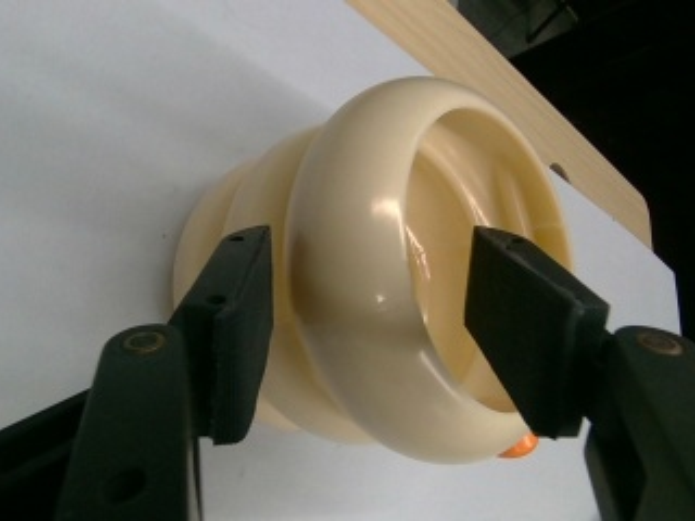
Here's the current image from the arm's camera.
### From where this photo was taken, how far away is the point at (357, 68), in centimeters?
24.7 centimeters

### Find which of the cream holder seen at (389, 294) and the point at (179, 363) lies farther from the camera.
The cream holder seen at (389, 294)

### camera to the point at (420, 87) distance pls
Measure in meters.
0.107 meters

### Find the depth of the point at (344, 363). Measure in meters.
0.092 meters

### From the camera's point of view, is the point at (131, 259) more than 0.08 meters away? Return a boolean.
True

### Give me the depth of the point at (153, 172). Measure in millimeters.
167 millimeters

